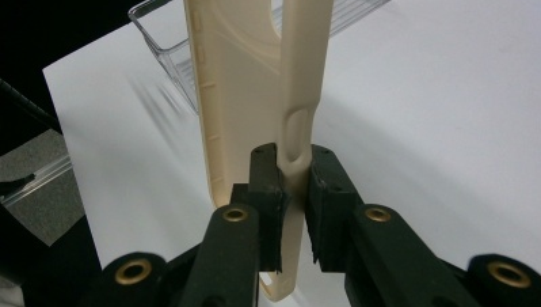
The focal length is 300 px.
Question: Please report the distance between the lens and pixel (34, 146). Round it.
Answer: Roughly 124 cm.

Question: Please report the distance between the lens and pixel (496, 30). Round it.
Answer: Roughly 26 cm.

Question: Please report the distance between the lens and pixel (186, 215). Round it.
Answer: Roughly 22 cm.

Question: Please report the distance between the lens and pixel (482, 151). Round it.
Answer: Roughly 20 cm.

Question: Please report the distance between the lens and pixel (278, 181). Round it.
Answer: Roughly 8 cm.

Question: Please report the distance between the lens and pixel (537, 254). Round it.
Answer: Roughly 16 cm.

